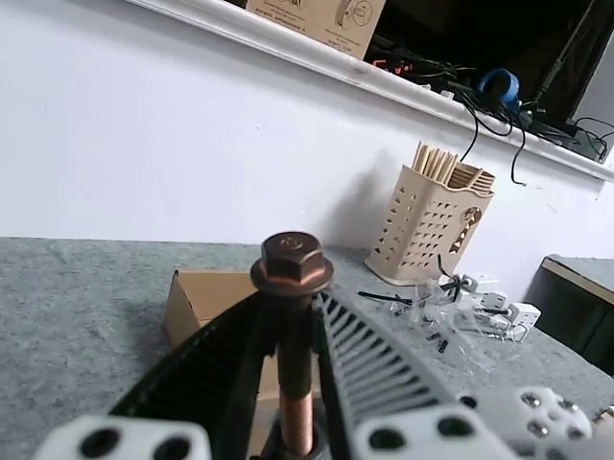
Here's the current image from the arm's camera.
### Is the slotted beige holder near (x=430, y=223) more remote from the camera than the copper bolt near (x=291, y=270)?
Yes

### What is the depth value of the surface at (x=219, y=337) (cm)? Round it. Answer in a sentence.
The distance from the camera to the surface at (x=219, y=337) is 11 cm.

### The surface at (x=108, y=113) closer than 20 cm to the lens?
No

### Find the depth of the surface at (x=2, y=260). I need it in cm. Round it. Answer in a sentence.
In this image, the depth of the surface at (x=2, y=260) is roughly 38 cm.

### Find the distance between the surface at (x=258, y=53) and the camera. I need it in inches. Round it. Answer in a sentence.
Along the camera's viewing axis, the surface at (x=258, y=53) is 19 in out.

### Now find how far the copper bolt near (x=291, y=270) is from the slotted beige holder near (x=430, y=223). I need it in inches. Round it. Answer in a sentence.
The copper bolt near (x=291, y=270) lies at a distance from the slotted beige holder near (x=430, y=223) of about 21 in.

